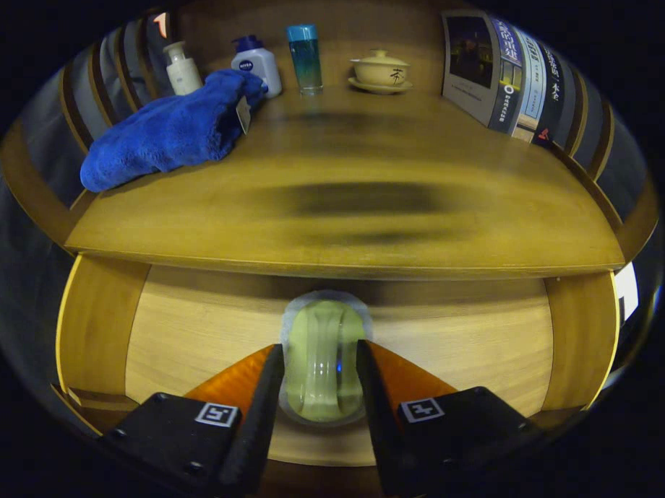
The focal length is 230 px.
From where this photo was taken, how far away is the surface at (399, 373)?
9.2 centimetres
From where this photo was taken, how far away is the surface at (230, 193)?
12.5 centimetres
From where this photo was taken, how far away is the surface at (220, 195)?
12.5 centimetres
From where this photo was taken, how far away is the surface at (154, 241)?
10.9 centimetres
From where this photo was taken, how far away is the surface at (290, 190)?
12.2 centimetres
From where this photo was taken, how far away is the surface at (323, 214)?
11.1 centimetres
